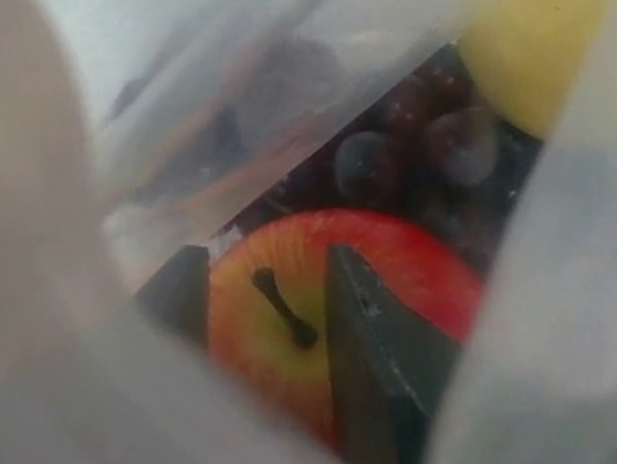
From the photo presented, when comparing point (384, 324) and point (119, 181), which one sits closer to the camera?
point (384, 324)

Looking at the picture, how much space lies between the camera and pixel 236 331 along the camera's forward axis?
0.155m

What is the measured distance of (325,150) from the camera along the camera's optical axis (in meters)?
0.201

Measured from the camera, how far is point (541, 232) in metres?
0.245

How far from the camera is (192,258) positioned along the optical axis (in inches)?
5.26

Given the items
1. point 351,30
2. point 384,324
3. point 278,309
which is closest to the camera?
point 384,324

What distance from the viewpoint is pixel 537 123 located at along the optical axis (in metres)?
0.207

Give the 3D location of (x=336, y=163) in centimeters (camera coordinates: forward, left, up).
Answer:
(19.6, -0.8, 1.9)

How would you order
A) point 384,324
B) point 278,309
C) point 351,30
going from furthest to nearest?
point 351,30, point 278,309, point 384,324

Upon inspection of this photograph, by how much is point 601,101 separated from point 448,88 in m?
0.072

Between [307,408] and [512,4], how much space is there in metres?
0.125

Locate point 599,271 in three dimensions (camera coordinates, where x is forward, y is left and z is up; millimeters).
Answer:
(247, -99, -13)

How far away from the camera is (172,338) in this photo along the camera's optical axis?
10.2cm

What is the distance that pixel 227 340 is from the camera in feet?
0.507

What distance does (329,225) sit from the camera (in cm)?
16.1

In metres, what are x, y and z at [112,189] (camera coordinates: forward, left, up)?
(0.256, 0.071, 0.016)

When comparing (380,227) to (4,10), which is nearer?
(380,227)

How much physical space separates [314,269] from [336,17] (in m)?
0.129

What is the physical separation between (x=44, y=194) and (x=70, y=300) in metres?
0.041

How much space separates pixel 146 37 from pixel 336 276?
0.547ft

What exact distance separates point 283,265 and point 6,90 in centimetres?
16.3

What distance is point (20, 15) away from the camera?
262mm
